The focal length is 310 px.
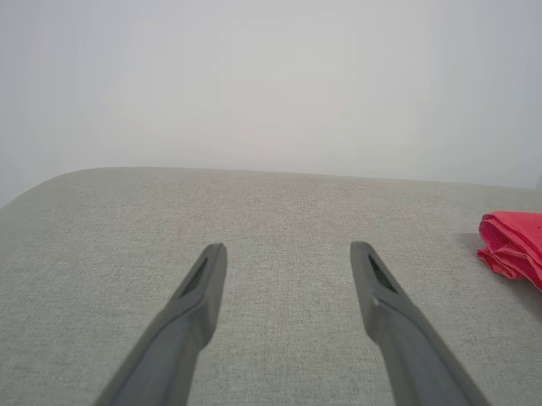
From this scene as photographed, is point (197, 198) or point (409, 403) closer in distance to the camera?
point (409, 403)

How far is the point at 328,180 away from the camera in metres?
0.464

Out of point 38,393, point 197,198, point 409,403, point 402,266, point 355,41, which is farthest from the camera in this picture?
point 355,41

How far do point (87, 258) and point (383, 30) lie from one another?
579 millimetres

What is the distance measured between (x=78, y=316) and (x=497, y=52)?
2.510 ft

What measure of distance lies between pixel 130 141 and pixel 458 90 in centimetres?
67.5

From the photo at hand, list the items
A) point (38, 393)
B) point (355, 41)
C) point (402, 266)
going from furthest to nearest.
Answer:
point (355, 41)
point (402, 266)
point (38, 393)

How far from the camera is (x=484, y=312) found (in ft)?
0.800

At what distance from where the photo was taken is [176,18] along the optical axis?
1.790 ft

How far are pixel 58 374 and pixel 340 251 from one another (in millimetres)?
236

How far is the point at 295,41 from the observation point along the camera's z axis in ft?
1.842

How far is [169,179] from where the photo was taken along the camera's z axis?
460 millimetres

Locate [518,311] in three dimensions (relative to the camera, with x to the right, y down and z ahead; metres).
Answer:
(0.209, 0.092, 0.246)

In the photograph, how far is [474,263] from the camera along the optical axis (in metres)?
0.293

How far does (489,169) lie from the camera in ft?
2.257

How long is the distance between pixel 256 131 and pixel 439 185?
1.181 feet

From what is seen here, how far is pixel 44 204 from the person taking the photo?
0.407m

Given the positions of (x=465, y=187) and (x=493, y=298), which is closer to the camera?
(x=493, y=298)

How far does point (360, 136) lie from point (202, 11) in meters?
0.376

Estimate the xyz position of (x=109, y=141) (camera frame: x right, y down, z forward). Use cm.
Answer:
(-32.6, -12.6, 65.9)

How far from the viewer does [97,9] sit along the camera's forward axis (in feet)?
1.776

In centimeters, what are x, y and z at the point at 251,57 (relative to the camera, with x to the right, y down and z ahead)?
(-3.3, -26.9, 57.7)
